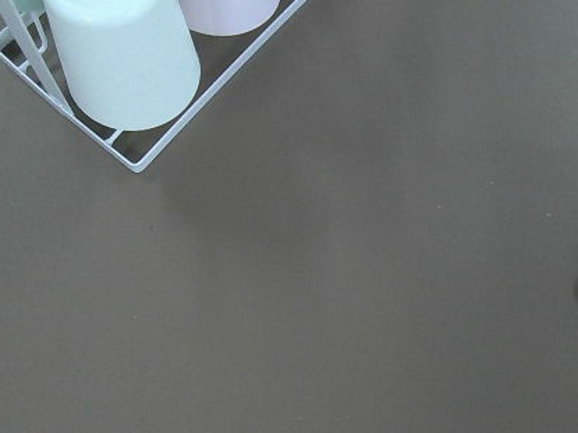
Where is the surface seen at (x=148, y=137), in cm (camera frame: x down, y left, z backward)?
(-5.5, 9.8, -46.0)

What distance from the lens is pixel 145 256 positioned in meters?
0.439

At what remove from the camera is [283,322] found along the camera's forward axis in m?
0.435

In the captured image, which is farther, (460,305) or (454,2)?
(454,2)

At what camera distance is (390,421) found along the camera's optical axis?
0.424 m

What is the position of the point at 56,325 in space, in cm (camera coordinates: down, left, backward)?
(7.0, 15.0, -42.2)

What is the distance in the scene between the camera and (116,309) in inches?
16.84

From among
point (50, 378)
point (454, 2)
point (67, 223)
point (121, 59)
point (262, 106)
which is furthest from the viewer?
point (454, 2)

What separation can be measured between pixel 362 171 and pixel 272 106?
8.1 cm

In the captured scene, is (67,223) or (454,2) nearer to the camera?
(67,223)

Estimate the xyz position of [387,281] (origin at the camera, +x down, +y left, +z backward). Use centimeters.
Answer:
(4.6, -6.9, -44.9)

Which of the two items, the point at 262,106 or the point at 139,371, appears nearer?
the point at 139,371

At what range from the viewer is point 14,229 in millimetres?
436

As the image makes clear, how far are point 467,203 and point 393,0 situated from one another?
0.552 feet

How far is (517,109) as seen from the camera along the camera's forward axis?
49.4 centimetres

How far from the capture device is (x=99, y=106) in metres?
0.360

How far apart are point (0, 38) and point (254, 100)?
0.583ft

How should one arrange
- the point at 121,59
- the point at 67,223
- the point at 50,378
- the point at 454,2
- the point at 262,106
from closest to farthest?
the point at 121,59 → the point at 50,378 → the point at 67,223 → the point at 262,106 → the point at 454,2

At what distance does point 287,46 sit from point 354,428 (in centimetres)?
27.8

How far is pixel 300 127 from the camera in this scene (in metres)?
0.473

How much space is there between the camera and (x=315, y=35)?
19.43 inches

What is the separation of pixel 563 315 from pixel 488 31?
225mm

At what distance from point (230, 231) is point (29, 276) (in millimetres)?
133
